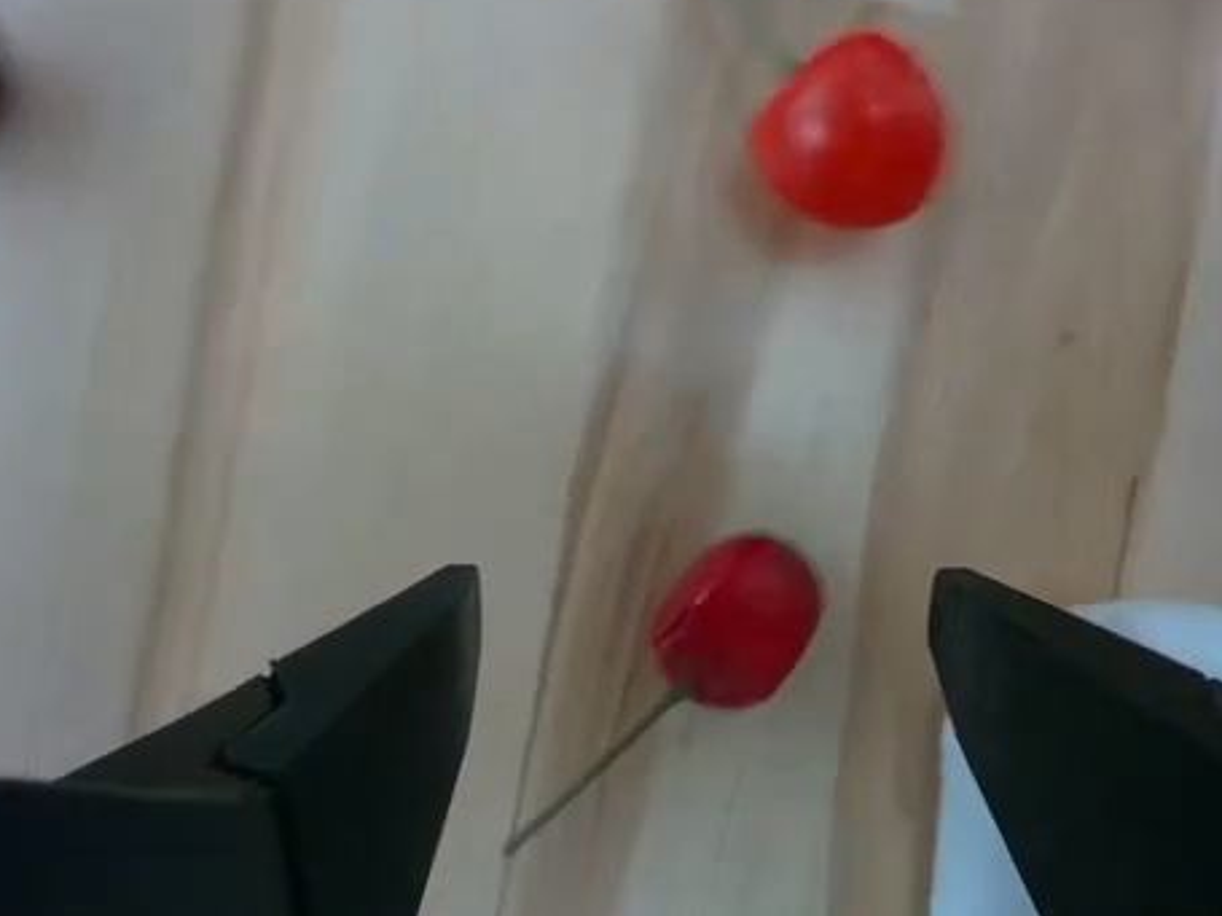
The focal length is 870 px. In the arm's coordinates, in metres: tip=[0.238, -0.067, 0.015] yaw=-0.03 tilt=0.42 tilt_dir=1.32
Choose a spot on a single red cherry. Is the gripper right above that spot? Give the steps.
Single red cherry: at (737, 619)
Going straight down, the gripper lands at: (701, 598)
Gap right in the image ≈ 0.004 m
Gap up in the image ≈ -0.003 m
Image right, in the arm's axes = (cos(yaw), sin(yaw)) = (cos(-0.03), sin(-0.03)) = (1.000, -0.030)
Image up, in the arm's axes = (-sin(yaw), cos(yaw)) = (0.030, 1.000)
Move = gap right × image right + gap up × image up = 0.004 × (1.000, -0.030) + (-0.003) × (0.030, 1.000) = (0.004, -0.003) m
Goal = tip + move = (0.238, -0.067) + (0.004, -0.003) = (0.242, -0.070) m
Length of the move = √(0.004² + (-0.003)²) = 0.005 m
Lined up (within 0.02 m)? 0.005 < 0.02, so yes
